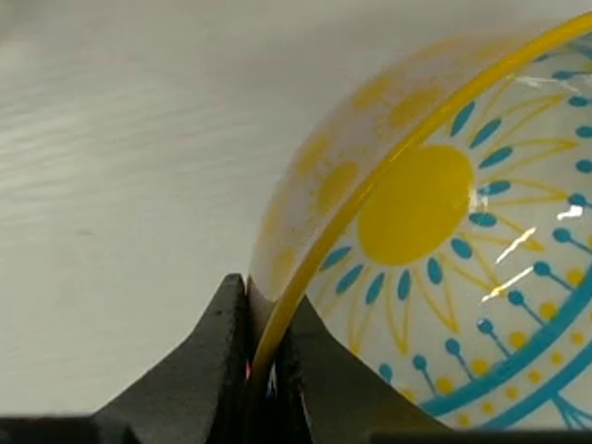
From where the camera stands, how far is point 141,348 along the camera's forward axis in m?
0.276

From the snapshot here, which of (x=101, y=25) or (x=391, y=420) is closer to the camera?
(x=391, y=420)

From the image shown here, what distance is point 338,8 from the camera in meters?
0.225

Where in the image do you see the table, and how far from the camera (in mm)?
(221, 4), 222 mm

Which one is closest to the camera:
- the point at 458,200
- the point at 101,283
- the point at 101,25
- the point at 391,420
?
the point at 391,420

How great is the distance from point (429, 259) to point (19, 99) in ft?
0.453

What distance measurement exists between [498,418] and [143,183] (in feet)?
0.437

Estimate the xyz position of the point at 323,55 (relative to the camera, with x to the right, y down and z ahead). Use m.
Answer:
(0.008, -0.052, 0.231)

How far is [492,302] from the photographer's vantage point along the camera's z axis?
0.184m

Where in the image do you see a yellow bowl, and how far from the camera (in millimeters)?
(541, 213), 179 millimeters

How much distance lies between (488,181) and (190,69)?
0.337ft

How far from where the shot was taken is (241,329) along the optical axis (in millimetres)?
115

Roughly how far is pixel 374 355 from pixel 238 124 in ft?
0.314

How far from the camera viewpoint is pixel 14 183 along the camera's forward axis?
24.4 cm

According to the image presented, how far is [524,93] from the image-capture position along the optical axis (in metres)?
0.160

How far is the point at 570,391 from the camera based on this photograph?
17.9 cm

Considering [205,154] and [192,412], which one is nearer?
[192,412]

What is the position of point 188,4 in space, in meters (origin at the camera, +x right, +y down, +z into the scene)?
(-0.033, -0.066, 0.222)

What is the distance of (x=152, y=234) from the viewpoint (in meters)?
0.256
